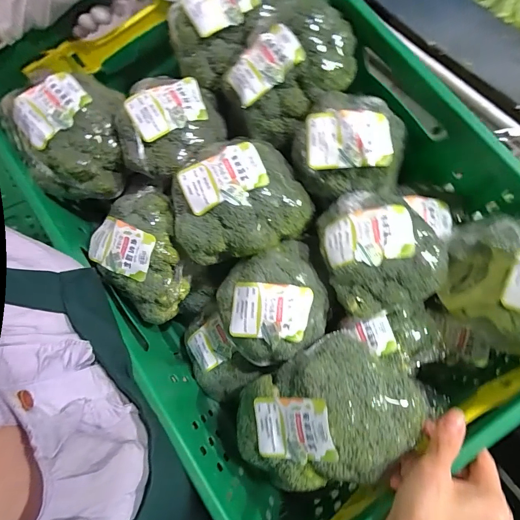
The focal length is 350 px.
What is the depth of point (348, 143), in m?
0.32
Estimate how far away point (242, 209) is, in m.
0.31
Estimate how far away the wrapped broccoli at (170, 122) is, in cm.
37.6
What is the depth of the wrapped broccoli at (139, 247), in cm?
36.7
